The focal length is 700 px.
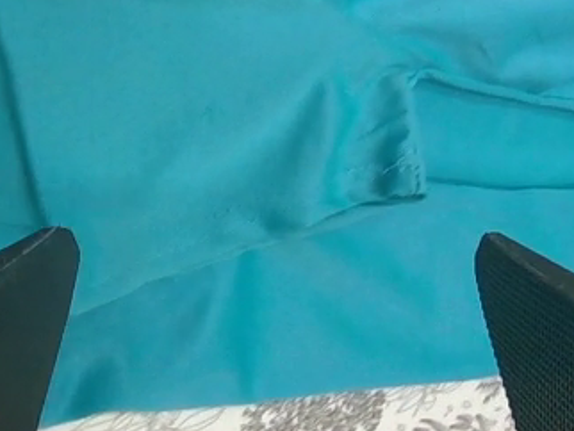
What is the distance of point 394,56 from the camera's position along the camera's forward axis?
265 millimetres

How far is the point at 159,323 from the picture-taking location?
0.251 meters

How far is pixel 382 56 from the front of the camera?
262mm

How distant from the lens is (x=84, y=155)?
0.723 ft

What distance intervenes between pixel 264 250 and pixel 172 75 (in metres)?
0.079

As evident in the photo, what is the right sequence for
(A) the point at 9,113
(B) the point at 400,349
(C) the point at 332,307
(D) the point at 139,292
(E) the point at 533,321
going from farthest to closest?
1. (B) the point at 400,349
2. (C) the point at 332,307
3. (D) the point at 139,292
4. (A) the point at 9,113
5. (E) the point at 533,321

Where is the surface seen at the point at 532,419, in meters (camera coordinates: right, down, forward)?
(0.041, 0.034, 0.120)

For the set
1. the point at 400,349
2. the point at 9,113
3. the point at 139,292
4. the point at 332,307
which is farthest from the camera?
the point at 400,349

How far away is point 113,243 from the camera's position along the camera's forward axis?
0.230 m

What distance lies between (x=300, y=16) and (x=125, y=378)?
5.52 inches

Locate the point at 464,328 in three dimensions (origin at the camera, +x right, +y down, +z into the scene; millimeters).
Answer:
(88, 56, 353)

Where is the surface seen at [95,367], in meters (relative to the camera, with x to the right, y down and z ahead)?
(-0.065, 0.051, 0.238)

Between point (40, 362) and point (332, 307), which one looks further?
point (332, 307)

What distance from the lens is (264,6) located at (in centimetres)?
23.2

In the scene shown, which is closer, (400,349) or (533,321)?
(533,321)

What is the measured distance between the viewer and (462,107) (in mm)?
314

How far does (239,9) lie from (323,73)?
1.61 inches

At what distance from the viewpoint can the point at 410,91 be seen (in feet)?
0.889

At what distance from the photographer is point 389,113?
267 mm

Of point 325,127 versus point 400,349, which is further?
point 400,349

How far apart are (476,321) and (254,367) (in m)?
0.131

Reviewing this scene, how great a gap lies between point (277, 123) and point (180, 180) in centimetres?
4.0

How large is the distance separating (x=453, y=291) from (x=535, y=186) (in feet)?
0.242
